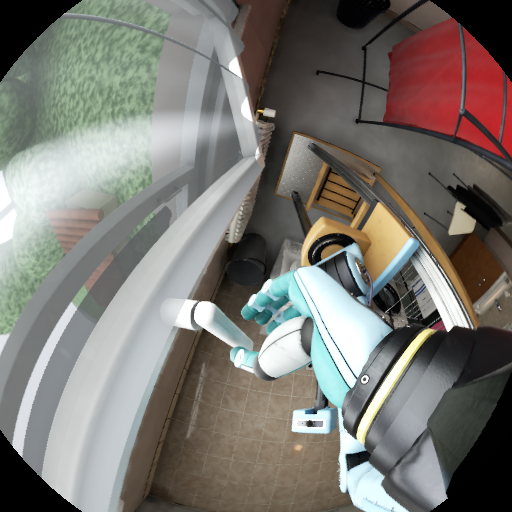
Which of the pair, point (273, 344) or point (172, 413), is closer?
point (273, 344)

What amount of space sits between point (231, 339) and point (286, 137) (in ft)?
5.089

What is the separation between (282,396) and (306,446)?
2.067 feet

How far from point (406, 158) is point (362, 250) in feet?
4.871

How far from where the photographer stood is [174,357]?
99.4 cm

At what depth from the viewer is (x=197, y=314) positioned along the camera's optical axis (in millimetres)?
134

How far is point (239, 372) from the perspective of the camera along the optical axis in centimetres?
156.2

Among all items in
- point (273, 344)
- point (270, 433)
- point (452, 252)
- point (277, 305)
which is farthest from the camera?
point (452, 252)

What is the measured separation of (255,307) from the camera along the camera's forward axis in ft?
0.611

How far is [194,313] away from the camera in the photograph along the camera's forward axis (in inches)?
5.68

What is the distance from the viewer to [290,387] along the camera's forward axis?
1.526 meters

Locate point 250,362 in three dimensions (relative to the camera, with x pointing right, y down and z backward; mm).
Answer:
(-4, 78, -122)

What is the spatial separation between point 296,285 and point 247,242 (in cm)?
172.5

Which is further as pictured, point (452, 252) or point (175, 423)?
point (452, 252)

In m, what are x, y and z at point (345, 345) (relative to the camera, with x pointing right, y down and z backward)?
(0.037, 0.037, -0.065)

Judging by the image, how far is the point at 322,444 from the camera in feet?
3.510

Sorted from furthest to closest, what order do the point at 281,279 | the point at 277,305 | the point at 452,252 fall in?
1. the point at 452,252
2. the point at 277,305
3. the point at 281,279

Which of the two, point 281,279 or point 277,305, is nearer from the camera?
point 281,279

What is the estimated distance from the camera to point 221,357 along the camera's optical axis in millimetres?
1636

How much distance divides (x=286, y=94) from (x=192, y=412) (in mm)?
2748

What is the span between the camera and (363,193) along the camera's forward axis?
546 millimetres

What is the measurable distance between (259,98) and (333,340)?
4.769ft

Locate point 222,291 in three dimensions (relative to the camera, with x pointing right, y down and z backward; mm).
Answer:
(-406, 430, -2208)
